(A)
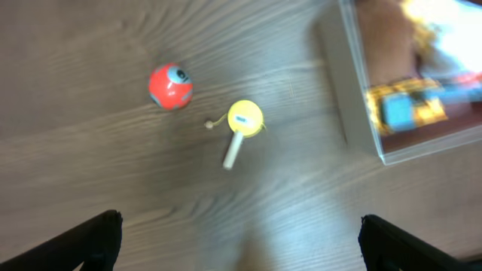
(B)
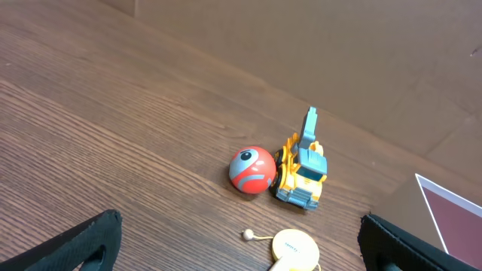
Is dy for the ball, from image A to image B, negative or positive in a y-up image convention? negative
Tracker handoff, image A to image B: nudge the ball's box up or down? down
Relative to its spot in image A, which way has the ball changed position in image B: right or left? right
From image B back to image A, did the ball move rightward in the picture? no
